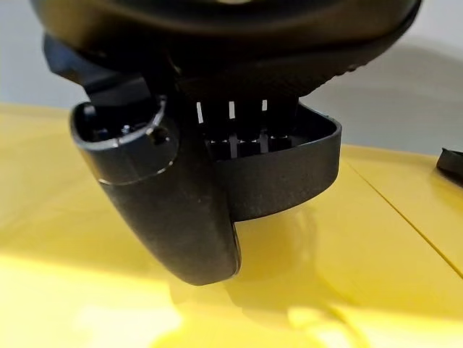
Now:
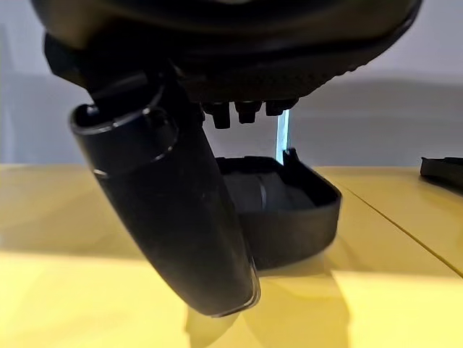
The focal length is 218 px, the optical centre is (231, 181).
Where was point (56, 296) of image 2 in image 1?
out of view
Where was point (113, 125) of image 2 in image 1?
on the gripper
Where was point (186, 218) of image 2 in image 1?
on the gripper
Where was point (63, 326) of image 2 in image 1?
out of view
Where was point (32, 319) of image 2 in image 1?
out of view
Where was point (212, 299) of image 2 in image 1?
on the gripper
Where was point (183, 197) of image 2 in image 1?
on the gripper
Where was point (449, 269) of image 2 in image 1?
out of view
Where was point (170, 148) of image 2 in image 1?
on the gripper
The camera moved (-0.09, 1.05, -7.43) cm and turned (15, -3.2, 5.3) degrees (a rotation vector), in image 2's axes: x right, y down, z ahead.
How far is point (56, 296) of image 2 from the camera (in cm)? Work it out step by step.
Same point in image 1: out of view, so can't triangulate
Depth ≈ 13.0 cm
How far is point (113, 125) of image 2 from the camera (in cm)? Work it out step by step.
Same point in image 1: it moves with the camera, so can't triangulate
Depth ≈ 4.7 cm
